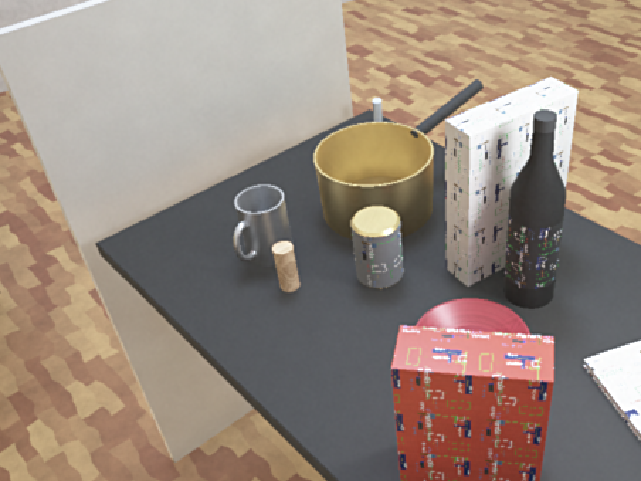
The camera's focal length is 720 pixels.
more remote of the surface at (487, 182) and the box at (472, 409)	the surface at (487, 182)
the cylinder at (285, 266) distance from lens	110.6 cm
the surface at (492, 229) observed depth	105.7 cm
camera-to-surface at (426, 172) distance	117.1 cm
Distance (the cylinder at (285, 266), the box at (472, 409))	45.2 cm
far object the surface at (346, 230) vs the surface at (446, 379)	the surface at (346, 230)
